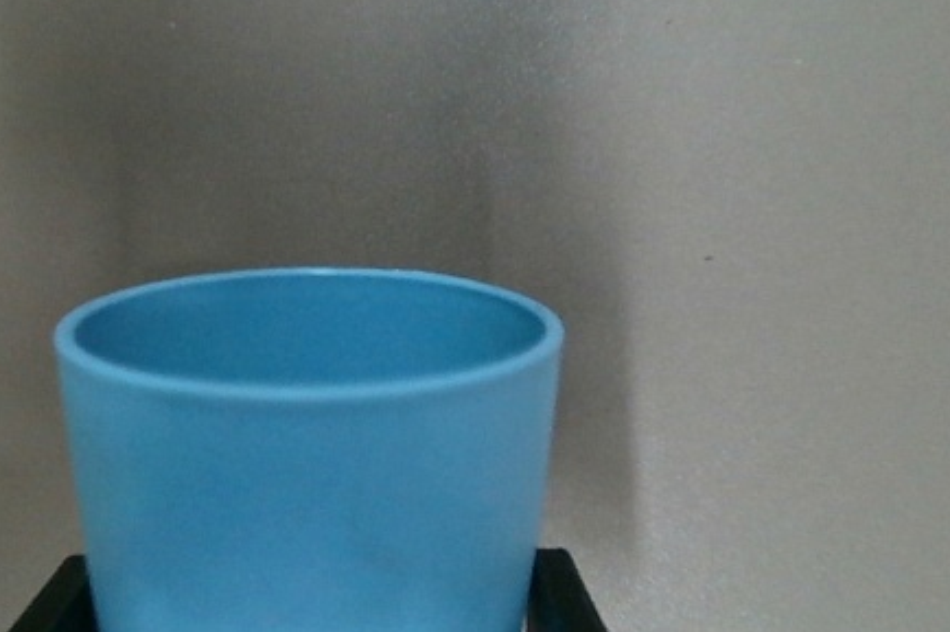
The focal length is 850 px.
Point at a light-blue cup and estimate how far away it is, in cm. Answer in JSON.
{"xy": [311, 445], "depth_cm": 10.8}
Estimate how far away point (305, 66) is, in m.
0.189
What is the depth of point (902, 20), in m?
0.175
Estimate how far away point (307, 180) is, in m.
0.189
